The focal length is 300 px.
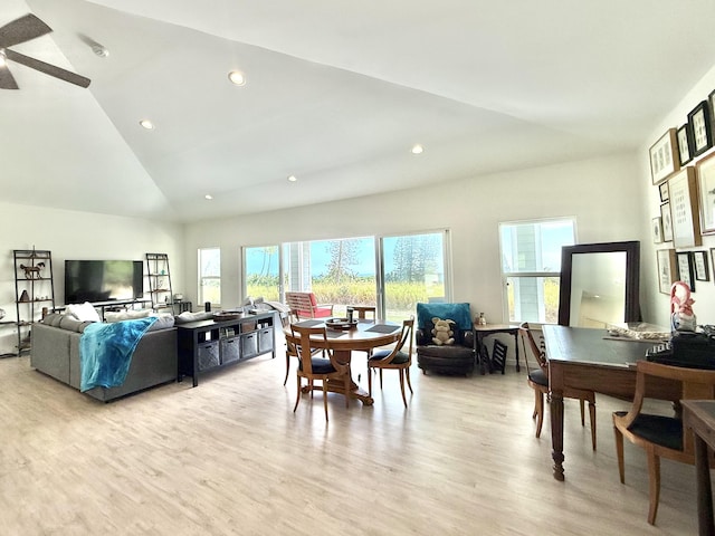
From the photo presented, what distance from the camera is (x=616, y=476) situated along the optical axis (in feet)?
6.51

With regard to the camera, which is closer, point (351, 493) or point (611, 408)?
point (351, 493)

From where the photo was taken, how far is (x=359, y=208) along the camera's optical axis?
18.1 feet

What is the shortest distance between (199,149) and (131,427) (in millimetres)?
3646

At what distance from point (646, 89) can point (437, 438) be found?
3.14 m

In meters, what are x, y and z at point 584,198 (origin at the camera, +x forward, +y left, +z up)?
(3.87, -2.89, 0.89)

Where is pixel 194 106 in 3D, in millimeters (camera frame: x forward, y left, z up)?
(3598, 1926, 1913)

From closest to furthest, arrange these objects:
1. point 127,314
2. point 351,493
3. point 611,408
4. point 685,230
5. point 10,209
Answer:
point 351,493 → point 685,230 → point 611,408 → point 127,314 → point 10,209

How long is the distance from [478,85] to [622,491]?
9.64 ft

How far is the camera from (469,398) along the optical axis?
10.7ft

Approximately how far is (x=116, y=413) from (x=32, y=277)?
4.41 metres

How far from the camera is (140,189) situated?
5.89 meters

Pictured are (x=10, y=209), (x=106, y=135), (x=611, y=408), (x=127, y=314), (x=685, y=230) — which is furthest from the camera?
(x=10, y=209)

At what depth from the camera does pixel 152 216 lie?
7.14m

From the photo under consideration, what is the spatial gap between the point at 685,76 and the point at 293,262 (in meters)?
5.85

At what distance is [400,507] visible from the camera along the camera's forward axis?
5.80 feet

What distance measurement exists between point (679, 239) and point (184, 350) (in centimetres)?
520

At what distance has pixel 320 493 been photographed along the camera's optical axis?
1.89m

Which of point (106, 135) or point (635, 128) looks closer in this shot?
point (635, 128)

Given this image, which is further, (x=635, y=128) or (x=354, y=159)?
(x=354, y=159)

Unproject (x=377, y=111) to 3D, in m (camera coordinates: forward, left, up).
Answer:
(3.29, -0.21, 1.70)

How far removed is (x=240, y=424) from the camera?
2773 mm

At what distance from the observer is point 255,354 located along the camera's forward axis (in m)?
4.64
